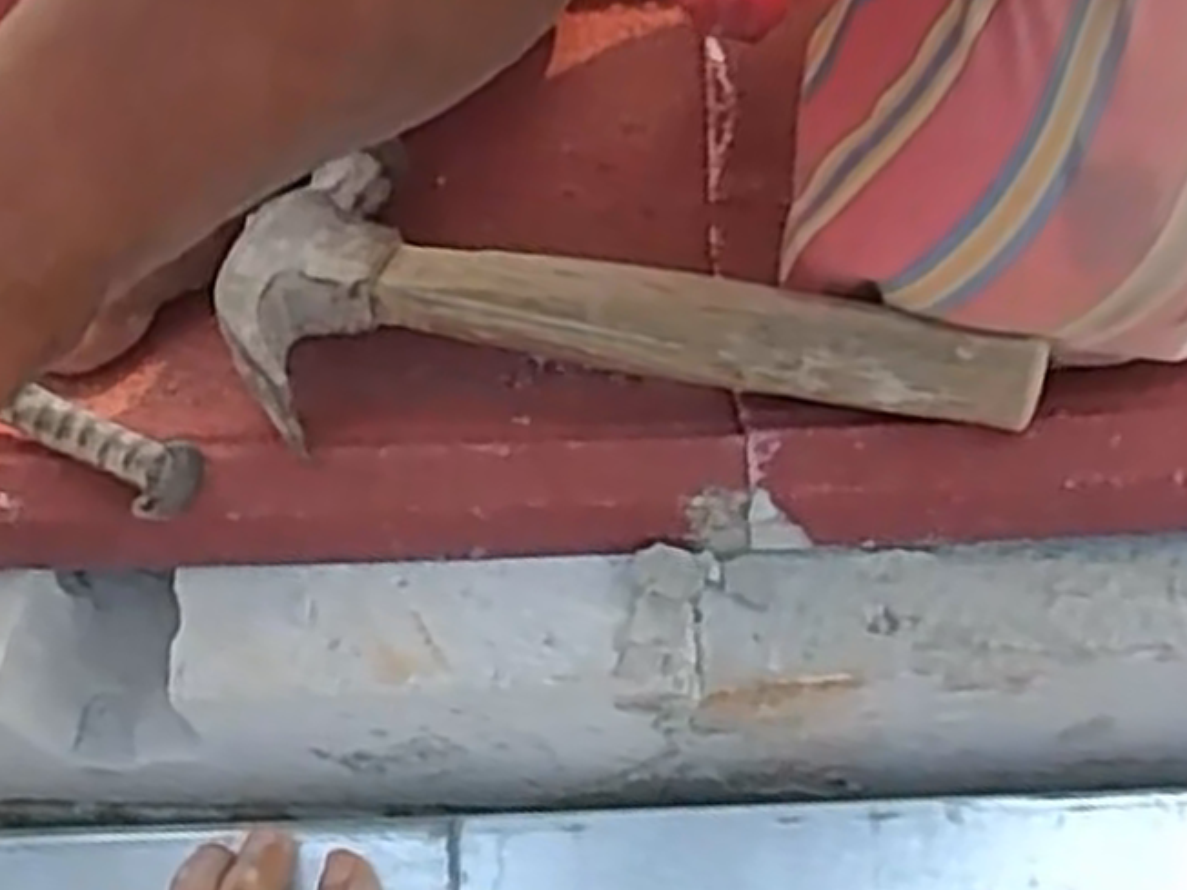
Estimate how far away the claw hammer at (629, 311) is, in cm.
40.9
